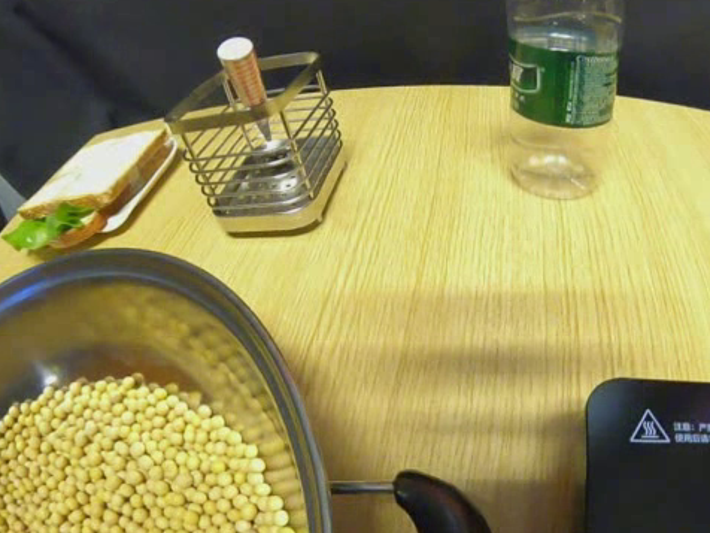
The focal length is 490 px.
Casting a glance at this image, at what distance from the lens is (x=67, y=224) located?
1.228 feet

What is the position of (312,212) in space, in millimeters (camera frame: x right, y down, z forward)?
(-29, -42, 324)

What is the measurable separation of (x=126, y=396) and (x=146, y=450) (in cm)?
3.5

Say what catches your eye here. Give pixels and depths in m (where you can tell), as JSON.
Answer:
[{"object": "wire basket", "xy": [263, 145]}, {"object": "pot", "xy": [54, 320], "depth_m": 0.203}, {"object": "clear plastic bottle", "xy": [561, 33]}, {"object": "light wooden table", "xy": [472, 260]}, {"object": "white plate", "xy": [136, 196], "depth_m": 0.411}]

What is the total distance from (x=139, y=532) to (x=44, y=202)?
1.144ft

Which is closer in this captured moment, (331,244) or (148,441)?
(148,441)

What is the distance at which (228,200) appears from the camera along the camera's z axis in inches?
13.45

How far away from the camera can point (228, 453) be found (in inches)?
7.27

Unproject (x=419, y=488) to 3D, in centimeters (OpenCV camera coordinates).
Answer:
(1.7, 6.7, 11.5)

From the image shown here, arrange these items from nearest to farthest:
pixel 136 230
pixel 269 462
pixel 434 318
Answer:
pixel 269 462 → pixel 434 318 → pixel 136 230

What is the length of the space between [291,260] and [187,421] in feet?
0.467

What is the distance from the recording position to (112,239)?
0.395 m

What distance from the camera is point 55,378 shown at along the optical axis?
218mm

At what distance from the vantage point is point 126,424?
0.674 ft

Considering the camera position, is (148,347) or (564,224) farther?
(564,224)

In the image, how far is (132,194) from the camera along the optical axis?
409 millimetres

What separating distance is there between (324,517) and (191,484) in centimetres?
10.8

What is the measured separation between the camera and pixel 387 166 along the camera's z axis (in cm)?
36.8
